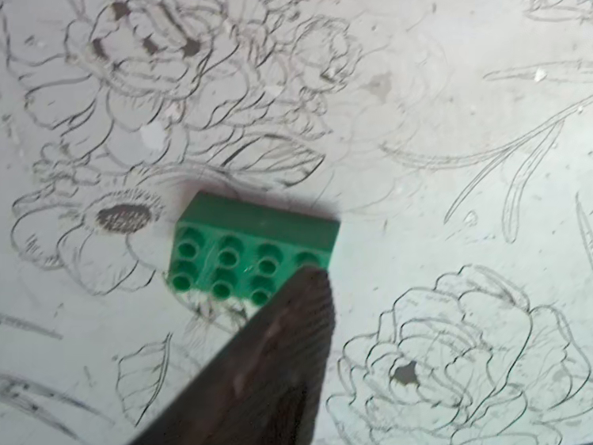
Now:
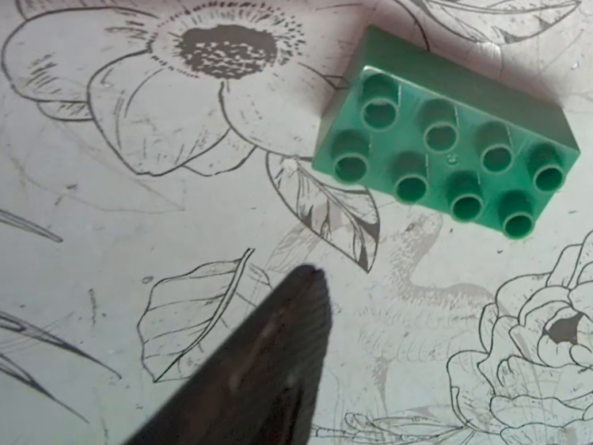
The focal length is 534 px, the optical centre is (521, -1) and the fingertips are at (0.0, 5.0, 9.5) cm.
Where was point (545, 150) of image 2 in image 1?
[305, 255]
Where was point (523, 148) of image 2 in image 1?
[291, 256]
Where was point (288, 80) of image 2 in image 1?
[162, 229]
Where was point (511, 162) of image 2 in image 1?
[277, 267]
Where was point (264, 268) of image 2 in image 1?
[181, 345]
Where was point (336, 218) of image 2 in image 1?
[216, 309]
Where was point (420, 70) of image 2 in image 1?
[220, 216]
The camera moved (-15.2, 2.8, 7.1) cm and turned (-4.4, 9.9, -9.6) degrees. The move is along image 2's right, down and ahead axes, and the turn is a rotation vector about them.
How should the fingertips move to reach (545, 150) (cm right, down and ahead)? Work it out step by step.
Same point in image 1: (305, 255)
Lens distortion: small
Corrected for the turn = (305, 255) rotated by (4.4, -9.9, 9.6) degrees = (157, 179)
Parallax in x = 157 − 545 = -388 px
Pixels from centre = 157 − 521 = -364 px
Depth = (focal length × move right − pixels from centre × move ahead) / parallax = (534 × (-15.2) − (-364) × 7.1) / (-388) = (-8116.8 − (-2584.4)) / (-388) = -5532.4 / (-388) = 14.3 cm
Right of the camera ≈ 0.6 cm
Down from the camera ≈ 3.8 cm
Offset = (right, down, depth) − fingertips = (0.6, 3.8, 14.3) − (0.0, 5.0, 9.5) = (0.6, -1.2, 4.8) cm
Between the fingers? no
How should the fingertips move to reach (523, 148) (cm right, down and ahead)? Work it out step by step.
Same point in image 1: (291, 256)
Lens distortion: small
Corrected for the turn = (291, 256) rotated by (4.4, -9.9, 9.6) degrees = (141, 178)
Parallax in x = 141 − 523 = -382 px
Pixels from centre = 141 − 521 = -380 px
Depth = (focal length × move right − pixels from centre × move ahead) / parallax = (534 × (-15.2) − (-380) × 7.1) / (-382) = (-8116.8 − (-2698)) / (-382) = -5418.8 / (-382) = 14.2 cm
Right of the camera ≈ 0.1 cm
Down from the camera ≈ 3.7 cm
Offset = (right, down, depth) − fingertips = (0.1, 3.7, 14.2) − (0.0, 5.0, 9.5) = (0.1, -1.3, 4.7) cm
Between the fingers? no
